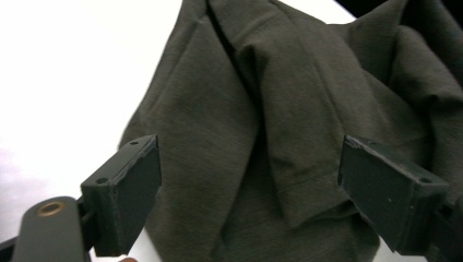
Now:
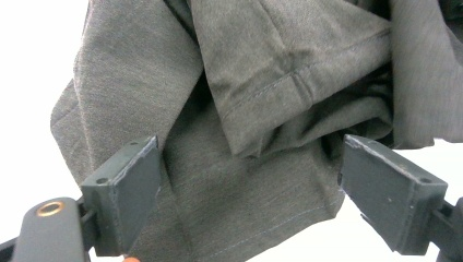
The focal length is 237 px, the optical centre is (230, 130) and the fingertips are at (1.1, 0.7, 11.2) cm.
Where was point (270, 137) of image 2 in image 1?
[318, 212]
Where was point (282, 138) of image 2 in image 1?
[328, 214]
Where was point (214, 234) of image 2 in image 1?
out of view
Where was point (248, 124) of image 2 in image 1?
[306, 205]
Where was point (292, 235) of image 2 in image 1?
out of view
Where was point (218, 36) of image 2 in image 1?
[287, 118]
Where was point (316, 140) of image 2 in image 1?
[352, 214]
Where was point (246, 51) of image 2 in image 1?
[310, 137]
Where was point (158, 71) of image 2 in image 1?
[224, 131]
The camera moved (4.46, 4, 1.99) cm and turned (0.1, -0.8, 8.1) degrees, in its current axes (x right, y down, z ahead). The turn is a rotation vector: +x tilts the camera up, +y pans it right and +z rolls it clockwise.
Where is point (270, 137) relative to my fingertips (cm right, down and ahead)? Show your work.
Match in image 1: (318, 212)
Lens distortion: small
Corrected for the turn = (318, 212) rotated by (-0.1, 0.8, -8.1) degrees = (333, 199)
Parallax in x = 333 − 270 = 63 px
Pixels from centre = 333 − 230 = 103 px
Depth = (focal length × move right − pixels from centre × move ahead) ÷ parallax = (237 × 4.46 − 103 × 1.99) ÷ 63 = (1057.02 − 204.97) ÷ 63 = 852.05 ÷ 63 = 13.5 cm
Right of the camera = (x − centre x) × depth ÷ focal length = (270 − 230) × 13.5 ÷ 237 = 2.3 cm
Down from the camera = (y − centre y) × depth ÷ focal length = (137 − 130) × 13.5 ÷ 237 = 0.4 cm
From the fingertips = (right, down, depth) − fingertips = (2.3, 0.4, 13.5) − (1.1, 0.7, 11.2) = (1.2, -0.3, 2.3) cm
Would the fingertips close on that exact spot? no
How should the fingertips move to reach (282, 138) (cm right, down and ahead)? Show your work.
Match in image 1: (328, 214)
Lens distortion: small
Corrected for the turn = (328, 214) rotated by (-0.1, 0.8, -8.1) degrees = (343, 200)
Parallax in y = 200 − 138 = 62 px
Pixels from centre = 200 − 130 = 70 px
Depth = (focal length × move down − pixels from centre × move ahead) ÷ parallax = (237 × 4 − 70 × 1.99) ÷ 62 = (948 − 139.3) ÷ 62 = 808.7 ÷ 62 = 13.0 cm
Right of the camera = (x − centre x) × depth ÷ focal length = (282 − 230) × 13.0 ÷ 237 = 2.9 cm
Down from the camera = (y − centre y) × depth ÷ focal length = (138 − 130) × 13.0 ÷ 237 = 0.4 cm
From the fingertips = (right, down, depth) − fingertips = (2.9, 0.4, 13.0) − (1.1, 0.7, 11.2) = (1.8, -0.3, 1.8) cm
Would the fingertips close on that exact spot? no
